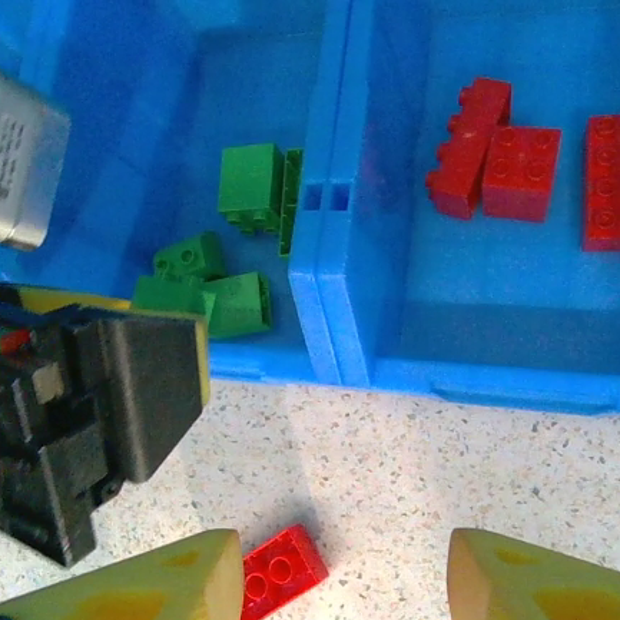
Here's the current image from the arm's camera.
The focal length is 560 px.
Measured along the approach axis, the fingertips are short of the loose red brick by 13.6 centimetres.
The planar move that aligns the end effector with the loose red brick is 3.0 centimetres left and 15.5 centimetres down.
